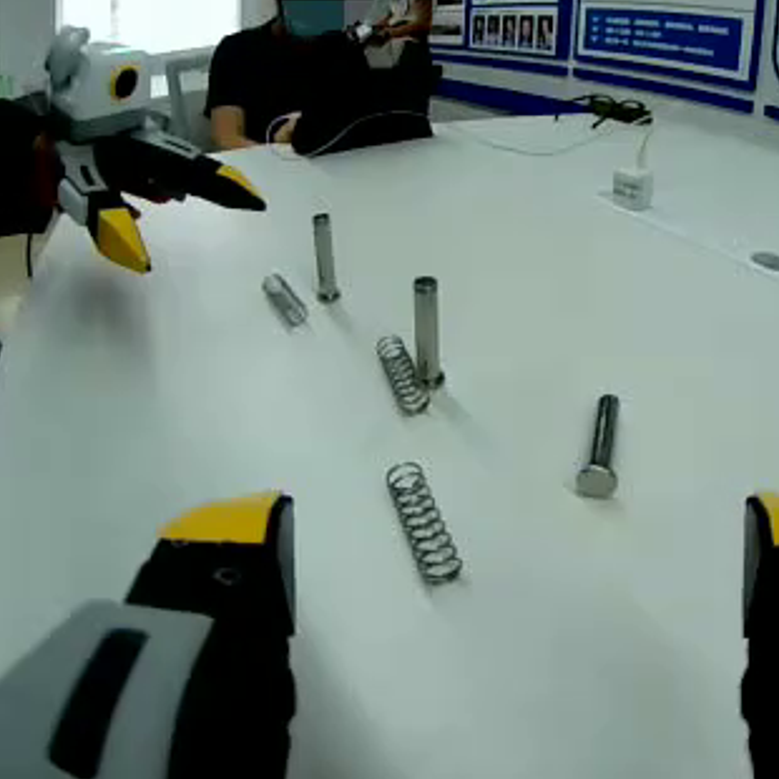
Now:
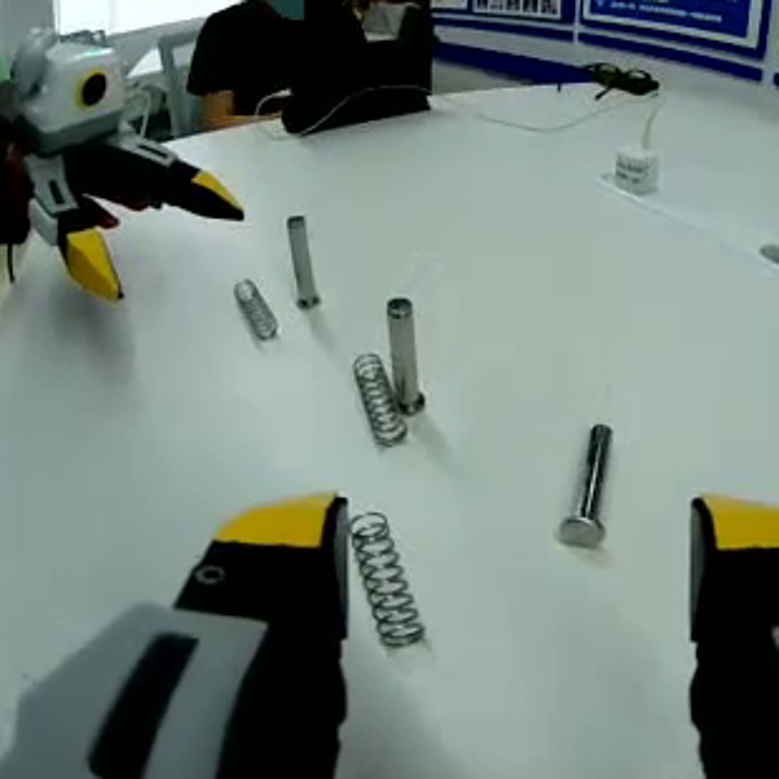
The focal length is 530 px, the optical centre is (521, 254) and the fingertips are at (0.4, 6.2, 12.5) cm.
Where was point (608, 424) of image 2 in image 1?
[615, 394]
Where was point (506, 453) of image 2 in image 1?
[522, 421]
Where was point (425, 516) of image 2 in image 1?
[451, 473]
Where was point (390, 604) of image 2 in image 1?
[429, 545]
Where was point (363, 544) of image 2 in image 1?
[398, 495]
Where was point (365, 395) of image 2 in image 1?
[388, 372]
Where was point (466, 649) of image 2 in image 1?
[493, 592]
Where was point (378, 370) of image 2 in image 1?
[400, 349]
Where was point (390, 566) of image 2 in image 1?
[429, 511]
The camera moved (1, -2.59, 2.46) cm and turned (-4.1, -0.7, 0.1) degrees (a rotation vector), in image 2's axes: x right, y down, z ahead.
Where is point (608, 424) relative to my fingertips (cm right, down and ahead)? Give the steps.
In image 1: (615, 394)
Lens distortion: small
Without the rotation = (615, 394) rotated by (4.1, 0.7, -0.1) degrees = (620, 354)
Parallax in y = 354 - 424 = -70 px
Pixels from centre = 354 - 254 = 100 px
Depth = (focal length · move down - pixels from centre · move ahead) / parallax = (530 · (-2.59) - 100 · 2.46) / (-70) = (-1372.7 - 246) / (-70) = -1618.7 / (-70) = 23.1 cm
Right of the camera ≈ 4.0 cm
Down from the camera ≈ 7.7 cm
From the fingertips = (right, down, depth) - fingertips = (4.0, 7.7, 23.1) - (0.4, 6.2, 12.5) = (3.6, 1.5, 10.6) cm
Between the fingers? no
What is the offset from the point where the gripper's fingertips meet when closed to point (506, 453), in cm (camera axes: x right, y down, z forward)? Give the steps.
In image 1: (522, 421)
Lens distortion: small
Without the rotation = (522, 421) rotated by (4.1, 0.7, -0.1) degrees = (529, 380)
Parallax in y = 380 - 453 = -73 px
Pixels from centre = 380 - 254 = 126 px
Depth = (focal length · move down - pixels from centre · move ahead) / parallax = (530 · (-2.59) - 126 · 2.46) / (-73) = (-1372.7 - 309.96) / (-73) = -1682.66 / (-73) = 23.1 cm
Right of the camera ≈ -0.7 cm
Down from the camera ≈ 9.1 cm
From the fingertips = (right, down, depth) - fingertips = (-0.7, 9.1, 23.1) - (0.4, 6.2, 12.5) = (-1.1, 2.9, 10.6) cm
Between the fingers? no
